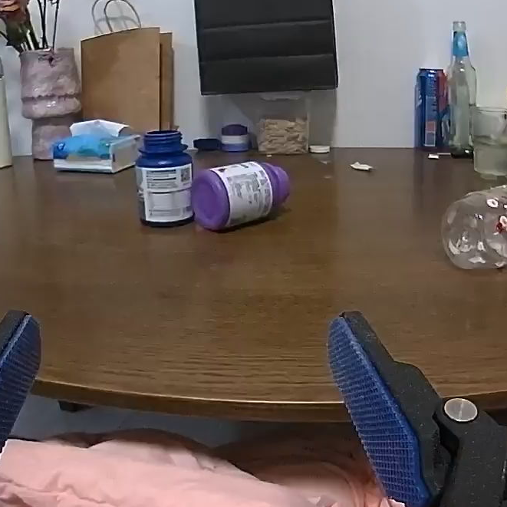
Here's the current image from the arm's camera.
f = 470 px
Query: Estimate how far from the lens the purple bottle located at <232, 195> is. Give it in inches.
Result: 18.2 inches.
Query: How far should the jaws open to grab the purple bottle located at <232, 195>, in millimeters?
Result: 61 millimeters.
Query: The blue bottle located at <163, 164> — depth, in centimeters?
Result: 49.2 centimeters.
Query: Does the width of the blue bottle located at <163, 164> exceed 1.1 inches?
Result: Yep.
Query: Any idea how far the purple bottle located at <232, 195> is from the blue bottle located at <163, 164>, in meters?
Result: 0.081 meters.
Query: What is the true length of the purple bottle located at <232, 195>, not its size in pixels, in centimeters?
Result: 10.8 centimeters.
